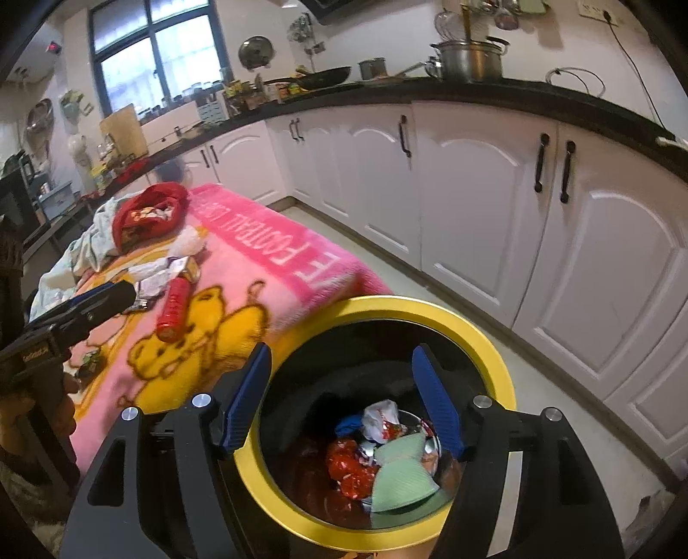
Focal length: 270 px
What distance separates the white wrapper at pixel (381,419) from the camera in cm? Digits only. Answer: 39.1
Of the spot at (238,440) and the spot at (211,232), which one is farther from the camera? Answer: spot at (211,232)
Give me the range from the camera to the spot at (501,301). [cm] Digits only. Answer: 65.7
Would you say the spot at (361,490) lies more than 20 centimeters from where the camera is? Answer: Yes.
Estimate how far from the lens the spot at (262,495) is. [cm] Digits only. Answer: 16.1
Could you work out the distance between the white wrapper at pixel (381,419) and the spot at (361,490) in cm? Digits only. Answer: 12.7
